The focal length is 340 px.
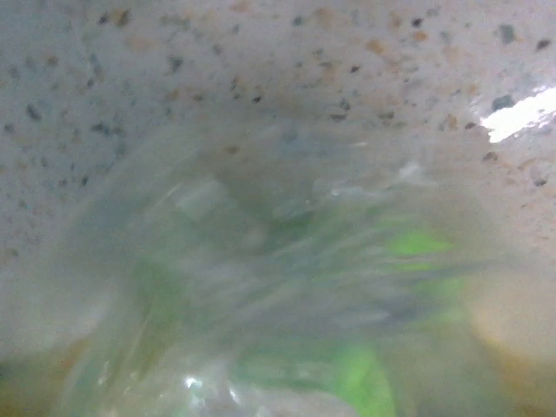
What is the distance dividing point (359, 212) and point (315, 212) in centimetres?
1.0

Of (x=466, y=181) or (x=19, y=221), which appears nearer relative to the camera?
(x=466, y=181)

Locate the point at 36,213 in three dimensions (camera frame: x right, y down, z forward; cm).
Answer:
(-6.5, 0.1, 9.0)

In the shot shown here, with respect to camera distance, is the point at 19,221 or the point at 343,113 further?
the point at 19,221

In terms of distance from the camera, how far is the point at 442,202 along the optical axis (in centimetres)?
7.7

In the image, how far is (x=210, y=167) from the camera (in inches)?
2.95

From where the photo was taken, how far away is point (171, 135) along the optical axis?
70 millimetres

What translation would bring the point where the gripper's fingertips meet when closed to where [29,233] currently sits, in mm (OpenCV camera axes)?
(-72, -27, 2)

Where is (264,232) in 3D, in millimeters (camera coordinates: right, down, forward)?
(-3, 6, 85)

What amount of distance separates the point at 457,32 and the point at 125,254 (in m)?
0.09

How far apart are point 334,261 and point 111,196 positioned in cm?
5.7

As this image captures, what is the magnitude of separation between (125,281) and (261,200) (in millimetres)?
43

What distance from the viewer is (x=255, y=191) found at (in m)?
0.08

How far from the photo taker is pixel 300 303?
3.69 inches

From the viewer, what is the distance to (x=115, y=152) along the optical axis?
7.5 cm

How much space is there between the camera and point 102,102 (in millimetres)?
67

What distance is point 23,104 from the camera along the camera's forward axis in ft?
0.24

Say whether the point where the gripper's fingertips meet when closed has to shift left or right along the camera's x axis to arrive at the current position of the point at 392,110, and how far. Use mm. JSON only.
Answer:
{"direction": "right", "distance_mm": 19}

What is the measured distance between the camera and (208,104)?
6.5cm

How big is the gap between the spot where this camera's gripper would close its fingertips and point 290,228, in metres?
0.03

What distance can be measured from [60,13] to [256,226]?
0.189ft

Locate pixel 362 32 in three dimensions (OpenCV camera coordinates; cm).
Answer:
(1.4, -2.8, 5.4)

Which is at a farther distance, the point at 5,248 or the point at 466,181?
the point at 5,248
